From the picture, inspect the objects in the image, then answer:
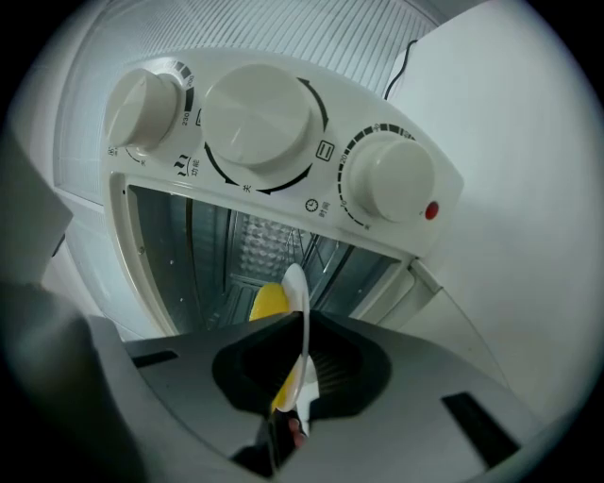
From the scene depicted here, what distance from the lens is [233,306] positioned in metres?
0.340

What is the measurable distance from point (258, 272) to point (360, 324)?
0.384 metres

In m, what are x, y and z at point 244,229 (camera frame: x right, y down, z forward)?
(-0.152, -0.030, 0.349)

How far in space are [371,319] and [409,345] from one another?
8.7 cm

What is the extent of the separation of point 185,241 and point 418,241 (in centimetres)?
23.3

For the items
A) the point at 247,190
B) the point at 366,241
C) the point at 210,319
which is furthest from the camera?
the point at 210,319

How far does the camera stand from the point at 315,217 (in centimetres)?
7.2

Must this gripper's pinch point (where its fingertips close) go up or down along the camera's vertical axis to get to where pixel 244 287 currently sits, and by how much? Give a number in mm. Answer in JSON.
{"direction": "down", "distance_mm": 87}

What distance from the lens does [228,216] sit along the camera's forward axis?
0.948 feet

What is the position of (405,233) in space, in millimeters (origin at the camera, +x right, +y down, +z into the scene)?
(67, -5, 82)

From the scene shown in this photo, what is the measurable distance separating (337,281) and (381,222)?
131 millimetres

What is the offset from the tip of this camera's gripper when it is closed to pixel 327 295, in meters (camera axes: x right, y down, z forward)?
(0.041, 0.028, 0.096)

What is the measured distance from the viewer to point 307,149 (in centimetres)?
5.5

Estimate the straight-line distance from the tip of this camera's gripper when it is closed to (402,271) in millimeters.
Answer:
95

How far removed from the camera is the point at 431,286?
0.260 feet

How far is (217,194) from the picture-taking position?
65 mm

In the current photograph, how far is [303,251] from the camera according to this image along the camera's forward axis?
387mm

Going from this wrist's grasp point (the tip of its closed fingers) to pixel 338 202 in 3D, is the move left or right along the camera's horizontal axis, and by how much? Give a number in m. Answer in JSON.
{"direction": "right", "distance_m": 0.024}

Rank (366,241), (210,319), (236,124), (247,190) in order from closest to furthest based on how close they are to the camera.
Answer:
1. (236,124)
2. (247,190)
3. (366,241)
4. (210,319)

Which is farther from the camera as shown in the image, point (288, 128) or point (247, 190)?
point (247, 190)

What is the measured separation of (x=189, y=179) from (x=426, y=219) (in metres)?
0.141

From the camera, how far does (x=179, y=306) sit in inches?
6.27

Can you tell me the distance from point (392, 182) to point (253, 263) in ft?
1.340

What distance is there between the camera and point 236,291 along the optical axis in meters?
0.382

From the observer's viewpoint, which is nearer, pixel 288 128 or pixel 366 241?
pixel 288 128

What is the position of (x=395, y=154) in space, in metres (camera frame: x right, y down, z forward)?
(0.036, -0.034, 0.045)

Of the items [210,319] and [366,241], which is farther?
[210,319]
